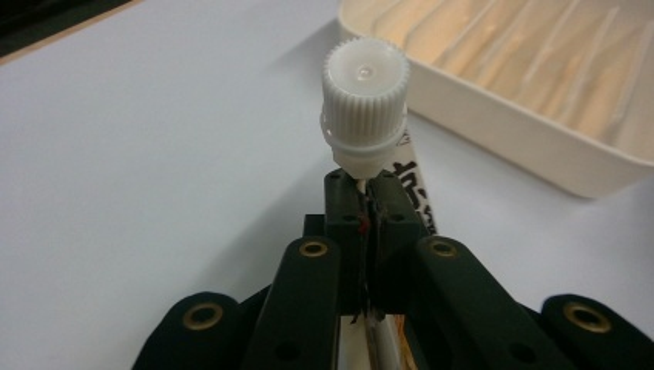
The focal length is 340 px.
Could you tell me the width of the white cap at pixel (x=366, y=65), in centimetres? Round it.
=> 2 centimetres
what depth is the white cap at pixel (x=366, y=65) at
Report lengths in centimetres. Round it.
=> 8 centimetres
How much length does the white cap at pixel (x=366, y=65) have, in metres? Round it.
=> 0.04 metres
